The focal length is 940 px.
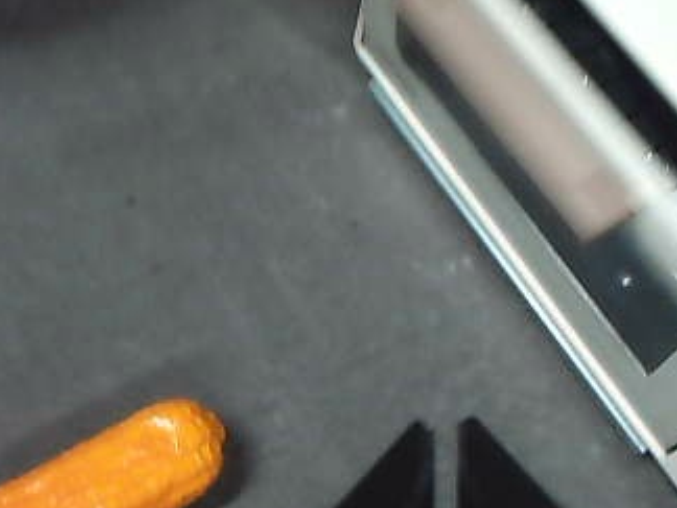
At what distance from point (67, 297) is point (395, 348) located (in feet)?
0.550

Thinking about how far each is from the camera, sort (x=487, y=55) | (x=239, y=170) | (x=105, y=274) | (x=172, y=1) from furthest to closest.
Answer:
(x=172, y=1), (x=239, y=170), (x=105, y=274), (x=487, y=55)

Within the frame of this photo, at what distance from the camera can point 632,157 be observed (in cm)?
37.7

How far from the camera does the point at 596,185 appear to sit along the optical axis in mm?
386

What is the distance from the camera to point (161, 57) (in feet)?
1.871

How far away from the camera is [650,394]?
0.455 m

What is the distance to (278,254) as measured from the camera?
521 mm

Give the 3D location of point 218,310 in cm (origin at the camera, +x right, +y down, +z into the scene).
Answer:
(-6.2, 2.9, 49.9)

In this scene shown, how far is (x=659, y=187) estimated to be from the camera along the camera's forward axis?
37.5 centimetres

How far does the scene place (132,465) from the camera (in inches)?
16.30

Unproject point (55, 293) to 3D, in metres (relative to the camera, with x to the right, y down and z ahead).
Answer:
(-0.140, 0.019, 0.490)

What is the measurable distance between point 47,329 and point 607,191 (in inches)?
10.93

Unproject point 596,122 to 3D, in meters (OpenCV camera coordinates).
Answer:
(0.108, -0.055, 0.384)

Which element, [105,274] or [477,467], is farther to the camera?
[105,274]

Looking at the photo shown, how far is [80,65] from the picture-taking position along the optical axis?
1.832 feet

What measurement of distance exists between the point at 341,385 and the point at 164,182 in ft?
0.492

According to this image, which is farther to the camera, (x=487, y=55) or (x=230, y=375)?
(x=230, y=375)

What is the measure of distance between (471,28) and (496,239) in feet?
0.465

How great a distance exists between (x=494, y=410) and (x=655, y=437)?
3.29 inches

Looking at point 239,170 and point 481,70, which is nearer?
point 481,70

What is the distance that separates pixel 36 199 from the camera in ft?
1.683

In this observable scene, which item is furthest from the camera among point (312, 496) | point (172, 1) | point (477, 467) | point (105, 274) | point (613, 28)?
point (172, 1)

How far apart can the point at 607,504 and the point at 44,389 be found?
0.932 feet
